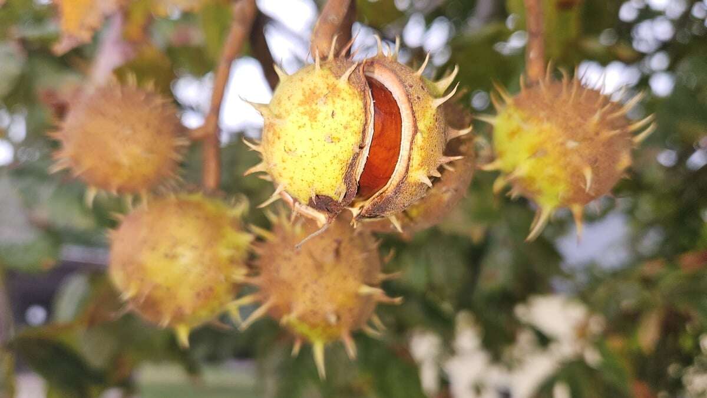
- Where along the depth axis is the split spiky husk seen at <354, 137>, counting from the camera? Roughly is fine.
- about 25 cm
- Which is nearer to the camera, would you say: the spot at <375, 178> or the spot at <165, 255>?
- the spot at <375, 178>
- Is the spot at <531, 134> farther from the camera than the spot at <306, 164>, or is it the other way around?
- the spot at <531, 134>
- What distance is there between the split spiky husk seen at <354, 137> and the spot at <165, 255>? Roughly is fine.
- about 13 cm
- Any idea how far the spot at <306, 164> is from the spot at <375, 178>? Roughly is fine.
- about 2 cm
